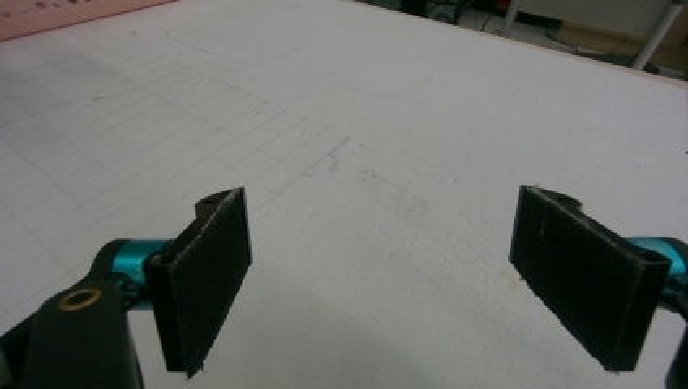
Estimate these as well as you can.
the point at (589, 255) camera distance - 7.2 cm.
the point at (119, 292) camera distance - 6.1 cm.
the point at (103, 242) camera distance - 17.2 cm.
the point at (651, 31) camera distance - 143.6 cm.
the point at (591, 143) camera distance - 25.0 cm.
